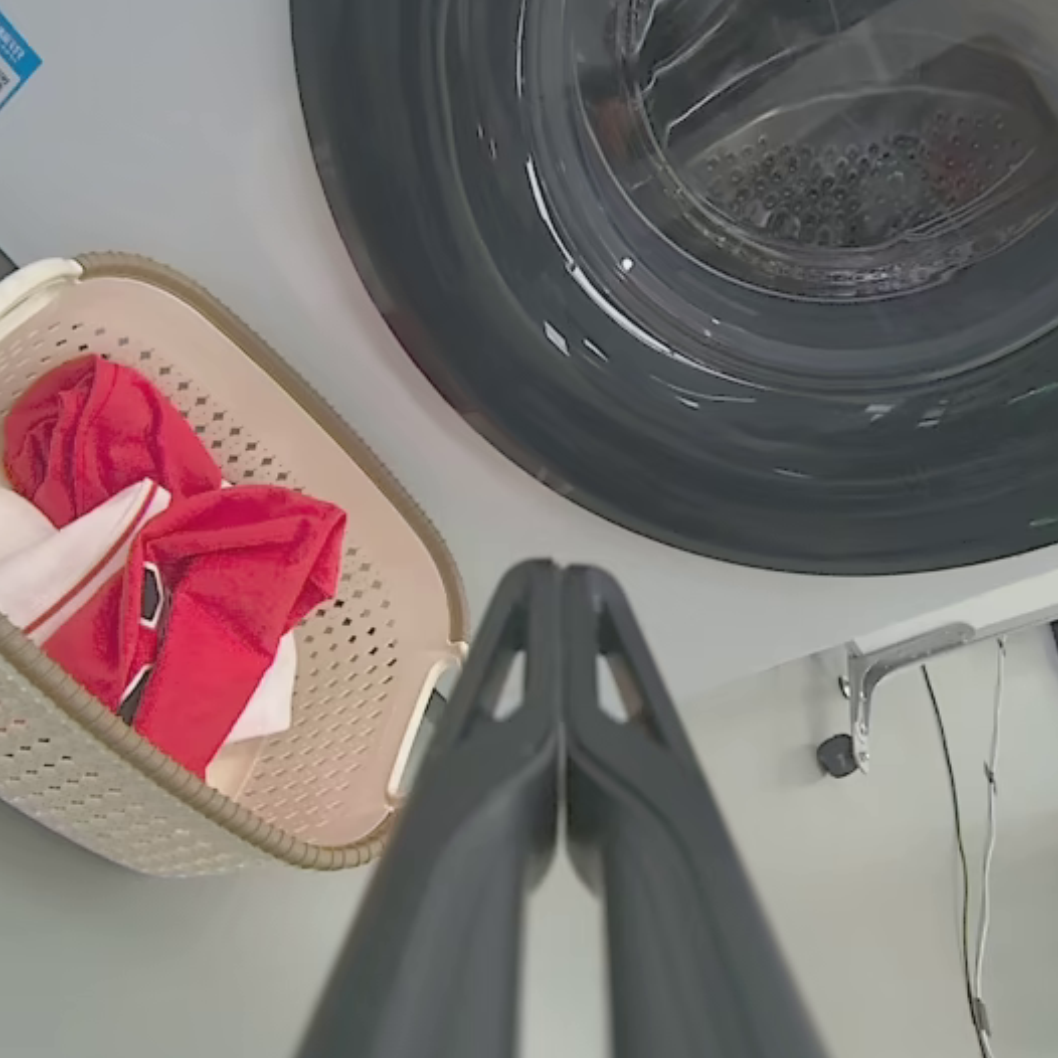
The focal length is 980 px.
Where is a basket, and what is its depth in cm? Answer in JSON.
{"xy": [7, 692], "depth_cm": 35.7}
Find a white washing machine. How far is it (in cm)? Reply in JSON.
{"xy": [954, 163], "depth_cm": 45.2}
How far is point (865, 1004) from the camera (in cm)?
113.8
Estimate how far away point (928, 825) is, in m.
1.59
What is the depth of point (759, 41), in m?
0.44
